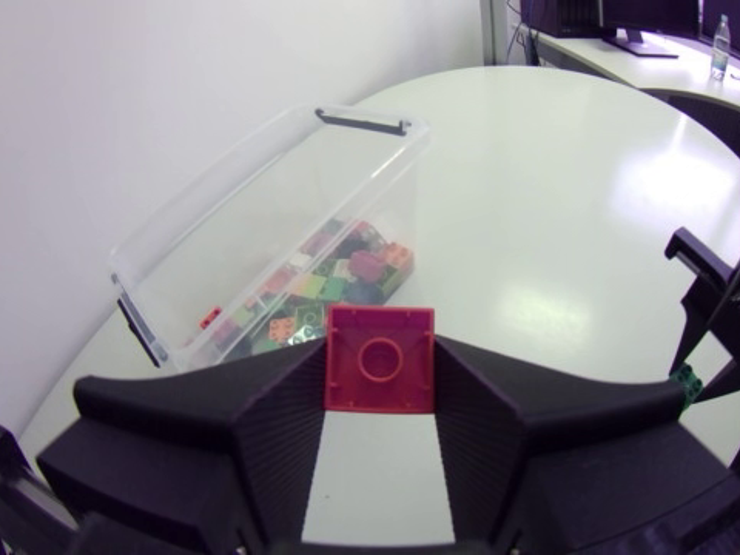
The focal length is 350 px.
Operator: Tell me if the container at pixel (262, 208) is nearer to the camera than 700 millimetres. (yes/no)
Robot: Yes
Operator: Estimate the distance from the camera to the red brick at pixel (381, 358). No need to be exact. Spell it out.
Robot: One hundred one millimetres
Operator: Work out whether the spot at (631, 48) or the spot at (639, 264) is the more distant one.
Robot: The spot at (631, 48)
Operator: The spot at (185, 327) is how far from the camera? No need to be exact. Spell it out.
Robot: Three hundred forty-two millimetres
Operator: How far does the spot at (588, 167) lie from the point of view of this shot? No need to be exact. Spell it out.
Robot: Four hundred sixty-four millimetres
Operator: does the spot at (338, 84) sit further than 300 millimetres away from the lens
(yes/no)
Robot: Yes
